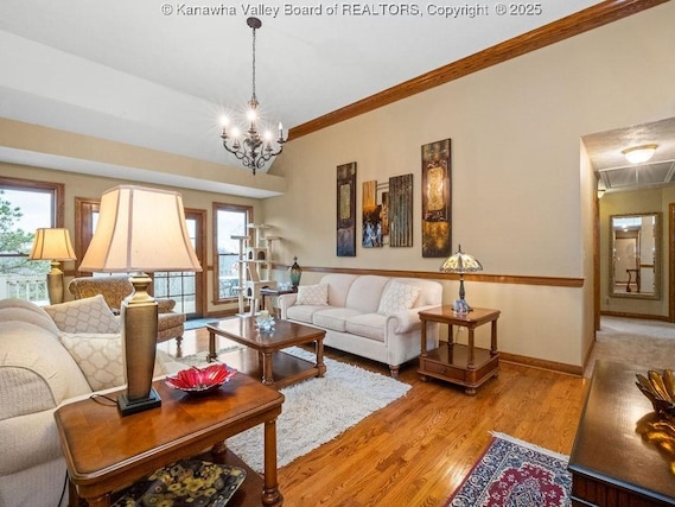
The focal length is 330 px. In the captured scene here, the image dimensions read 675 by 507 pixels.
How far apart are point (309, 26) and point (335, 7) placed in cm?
35

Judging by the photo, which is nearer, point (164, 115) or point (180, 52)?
point (180, 52)

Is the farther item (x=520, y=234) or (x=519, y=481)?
(x=520, y=234)

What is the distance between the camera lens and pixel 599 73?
291 centimetres

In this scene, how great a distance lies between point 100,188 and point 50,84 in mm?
1701

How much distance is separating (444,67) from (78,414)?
14.6 ft

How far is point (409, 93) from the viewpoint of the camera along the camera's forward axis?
430 centimetres

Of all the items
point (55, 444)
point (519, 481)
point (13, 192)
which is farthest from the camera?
point (13, 192)

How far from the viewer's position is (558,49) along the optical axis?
3.13 metres

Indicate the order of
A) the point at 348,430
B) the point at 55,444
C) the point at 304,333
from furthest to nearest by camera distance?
the point at 304,333 > the point at 348,430 > the point at 55,444

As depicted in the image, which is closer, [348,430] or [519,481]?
[519,481]

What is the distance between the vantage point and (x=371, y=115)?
189 inches

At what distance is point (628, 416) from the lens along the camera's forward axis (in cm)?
97

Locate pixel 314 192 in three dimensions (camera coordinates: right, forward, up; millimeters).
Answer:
(-388, 5792, 1073)

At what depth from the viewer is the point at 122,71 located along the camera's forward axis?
13.3 ft

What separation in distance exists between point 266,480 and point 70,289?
154 inches

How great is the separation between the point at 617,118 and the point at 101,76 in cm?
550

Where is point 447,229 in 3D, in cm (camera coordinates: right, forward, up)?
(136, 394, 29)

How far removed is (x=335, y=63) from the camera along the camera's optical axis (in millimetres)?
3852

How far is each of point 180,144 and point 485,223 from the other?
14.8 feet

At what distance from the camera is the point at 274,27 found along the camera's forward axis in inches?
128

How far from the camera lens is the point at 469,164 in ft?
12.3

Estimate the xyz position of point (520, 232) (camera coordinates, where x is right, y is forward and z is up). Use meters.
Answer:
(1.96, 3.40, 0.23)
